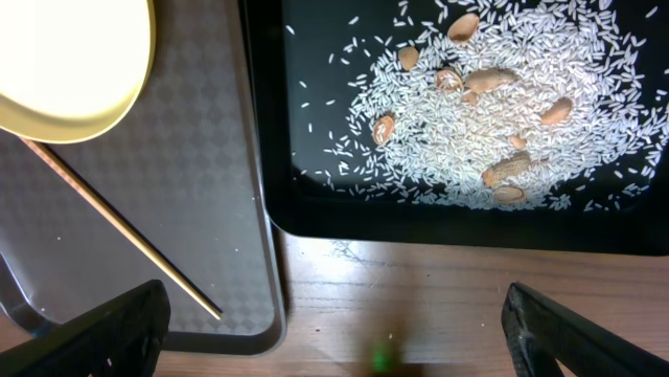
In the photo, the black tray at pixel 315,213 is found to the left of the gripper.
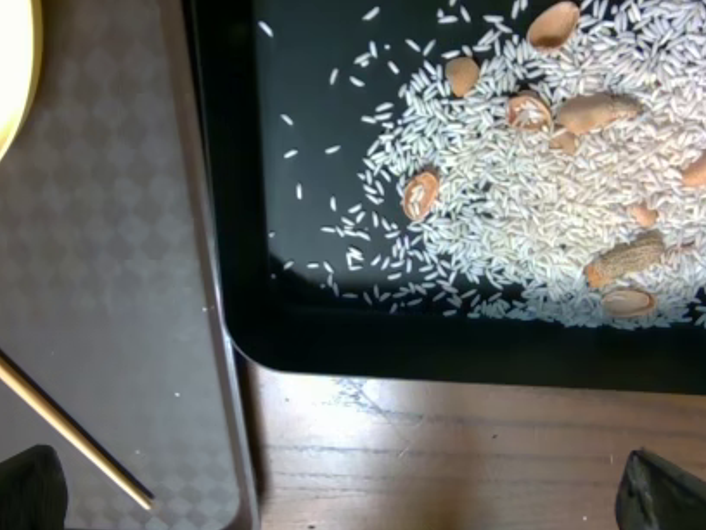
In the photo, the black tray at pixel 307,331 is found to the left of the gripper.
